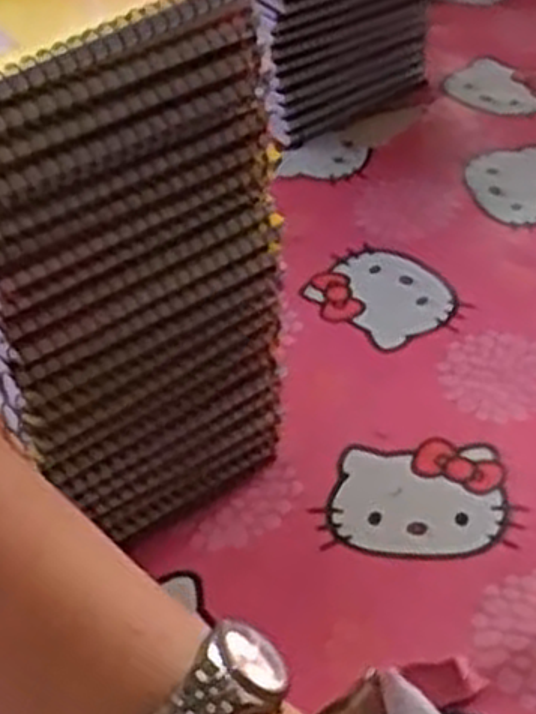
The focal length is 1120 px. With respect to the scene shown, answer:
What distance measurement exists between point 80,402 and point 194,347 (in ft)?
0.185

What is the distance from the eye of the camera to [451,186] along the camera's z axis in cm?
72.6

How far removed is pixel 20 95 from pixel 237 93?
0.303 ft

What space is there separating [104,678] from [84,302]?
16.1cm

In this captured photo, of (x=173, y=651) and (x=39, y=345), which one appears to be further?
(x=39, y=345)

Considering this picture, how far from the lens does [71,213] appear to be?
417mm

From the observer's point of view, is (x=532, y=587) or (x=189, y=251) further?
(x=532, y=587)

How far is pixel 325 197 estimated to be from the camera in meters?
0.724

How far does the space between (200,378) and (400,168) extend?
30.2 cm

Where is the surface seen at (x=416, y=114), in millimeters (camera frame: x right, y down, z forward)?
(108, -175, 799)

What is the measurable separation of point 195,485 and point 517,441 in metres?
0.163

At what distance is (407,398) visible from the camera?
59.9 cm

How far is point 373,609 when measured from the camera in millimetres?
509

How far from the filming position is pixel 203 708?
0.327 meters

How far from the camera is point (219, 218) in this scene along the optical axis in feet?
1.522

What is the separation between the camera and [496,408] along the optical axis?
0.593 metres

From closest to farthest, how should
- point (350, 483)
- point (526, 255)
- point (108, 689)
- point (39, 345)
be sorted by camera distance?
point (108, 689) → point (39, 345) → point (350, 483) → point (526, 255)

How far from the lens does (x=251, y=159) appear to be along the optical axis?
45.7 cm

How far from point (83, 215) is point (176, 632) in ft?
0.525

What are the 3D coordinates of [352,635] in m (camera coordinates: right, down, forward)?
(0.035, 0.116, 0.499)

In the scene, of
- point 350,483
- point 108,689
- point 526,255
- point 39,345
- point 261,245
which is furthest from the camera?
point 526,255

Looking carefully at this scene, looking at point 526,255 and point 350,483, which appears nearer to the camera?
point 350,483

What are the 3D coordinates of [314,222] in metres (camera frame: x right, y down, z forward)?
(0.029, -0.085, 0.702)
